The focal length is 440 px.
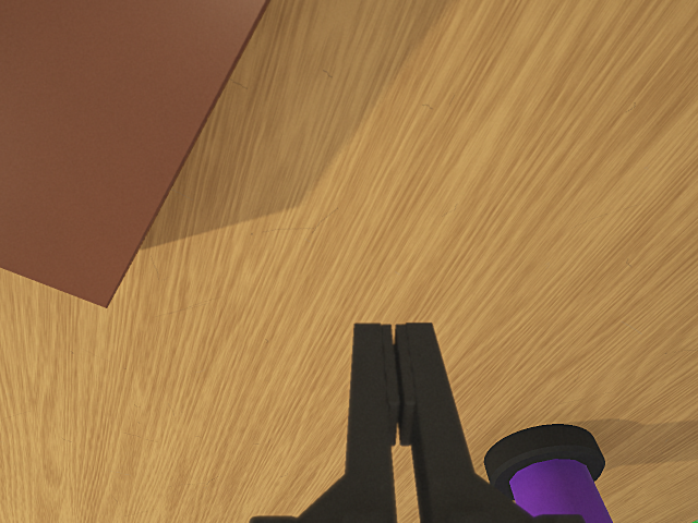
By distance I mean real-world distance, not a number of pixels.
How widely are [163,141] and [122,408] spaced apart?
0.757ft

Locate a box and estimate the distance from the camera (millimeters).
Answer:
(103, 125), 140 millimeters

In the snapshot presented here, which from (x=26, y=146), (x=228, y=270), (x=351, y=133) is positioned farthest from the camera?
(x=228, y=270)

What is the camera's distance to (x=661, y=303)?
0.855 ft

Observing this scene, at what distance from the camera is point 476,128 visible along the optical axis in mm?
189

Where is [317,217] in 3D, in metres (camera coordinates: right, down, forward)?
(-0.015, -0.021, 0.213)

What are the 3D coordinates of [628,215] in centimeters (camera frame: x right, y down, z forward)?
(13.9, -2.3, 22.0)

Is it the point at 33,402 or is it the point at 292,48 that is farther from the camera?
the point at 33,402

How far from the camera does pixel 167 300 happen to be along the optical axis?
24.2 cm

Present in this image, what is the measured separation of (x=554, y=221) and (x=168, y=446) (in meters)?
0.309

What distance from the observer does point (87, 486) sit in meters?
0.367

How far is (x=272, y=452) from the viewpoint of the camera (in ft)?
1.136

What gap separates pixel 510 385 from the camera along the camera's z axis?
30.5 cm

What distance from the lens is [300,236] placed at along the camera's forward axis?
0.722 feet

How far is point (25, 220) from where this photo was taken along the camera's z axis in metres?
0.160

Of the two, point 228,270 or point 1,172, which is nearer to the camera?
point 1,172

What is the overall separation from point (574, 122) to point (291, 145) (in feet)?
0.398

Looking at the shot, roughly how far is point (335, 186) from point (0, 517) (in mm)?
445
